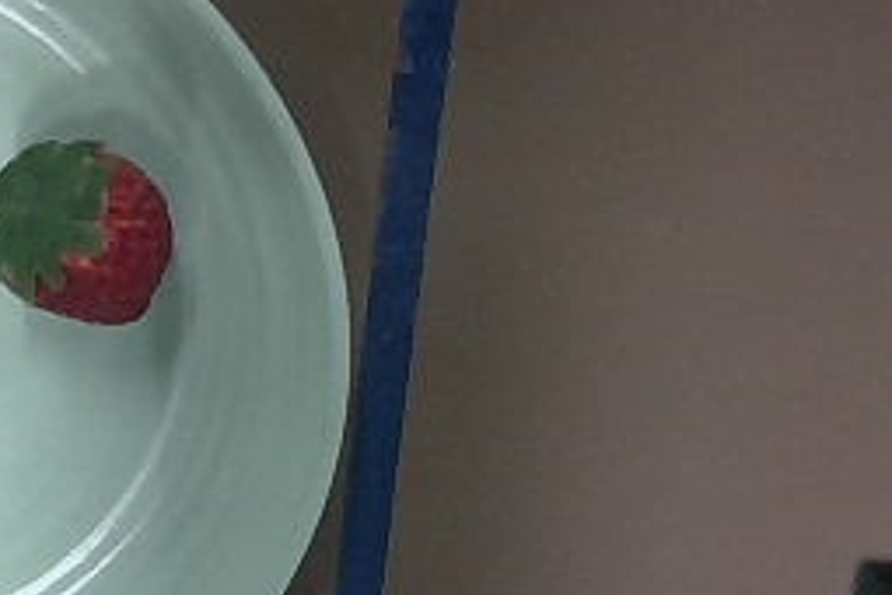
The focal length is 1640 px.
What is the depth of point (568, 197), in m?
0.310
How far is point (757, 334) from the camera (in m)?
0.320
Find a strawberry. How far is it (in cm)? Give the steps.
Position in the image: (78, 222)
Edges: (38, 307), (113, 157)
Span in pixels = sqrt((113 - 38)^2 + (307 - 157)^2) = 168 px
True span: about 2.9 cm
Depth = focal length * true span / span in pixels = 1640 * 2.9 / 168 = 28.3 cm
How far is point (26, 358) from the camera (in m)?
0.311
